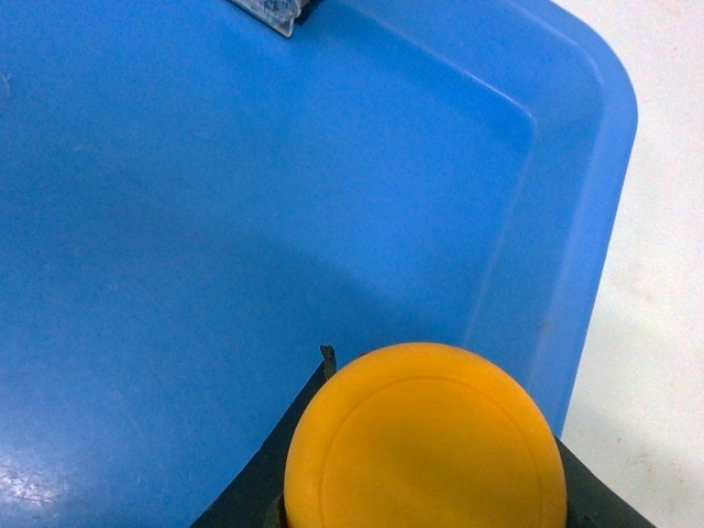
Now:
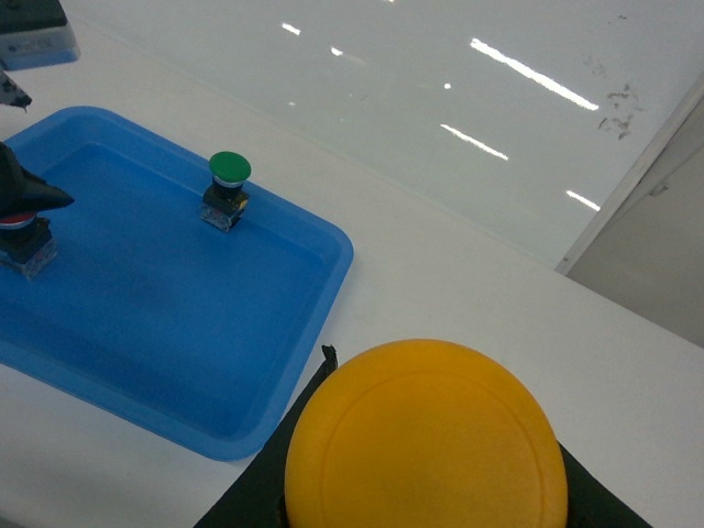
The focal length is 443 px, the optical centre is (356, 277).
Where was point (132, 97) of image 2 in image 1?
out of view
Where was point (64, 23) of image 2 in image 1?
moved
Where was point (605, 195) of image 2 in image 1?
out of view
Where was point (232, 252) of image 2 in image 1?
[306, 96]
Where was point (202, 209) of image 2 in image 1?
out of view
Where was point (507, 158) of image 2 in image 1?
out of view
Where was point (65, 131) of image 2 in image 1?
out of view
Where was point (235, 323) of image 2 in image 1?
[318, 318]
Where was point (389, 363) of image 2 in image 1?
moved
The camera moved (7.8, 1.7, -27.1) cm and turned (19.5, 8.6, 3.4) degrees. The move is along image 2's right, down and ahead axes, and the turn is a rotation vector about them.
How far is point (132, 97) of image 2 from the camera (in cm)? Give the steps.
Same point in image 1: out of view, so can't triangulate
Depth ≈ 52.4 cm
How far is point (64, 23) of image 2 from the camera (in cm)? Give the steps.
Same point in image 1: it moved, so can't triangulate
Depth ≈ 23.0 cm
